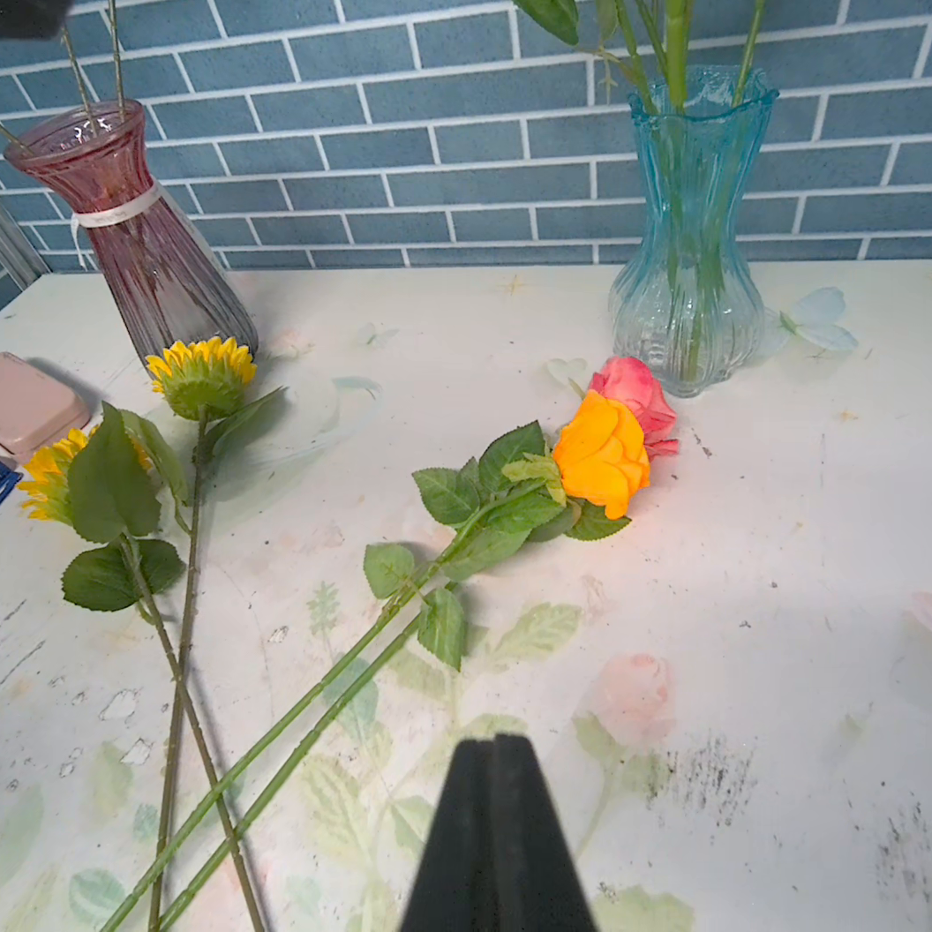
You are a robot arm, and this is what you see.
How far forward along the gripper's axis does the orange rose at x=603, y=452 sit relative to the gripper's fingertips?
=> About 255 millimetres.
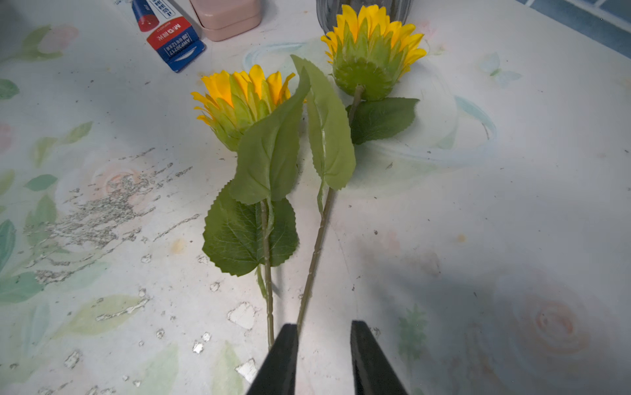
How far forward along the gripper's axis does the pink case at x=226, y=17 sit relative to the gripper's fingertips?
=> About 231 millimetres.
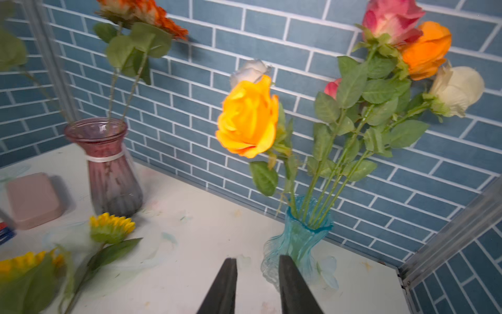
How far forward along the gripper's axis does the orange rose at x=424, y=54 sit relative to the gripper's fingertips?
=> About 244 millimetres.
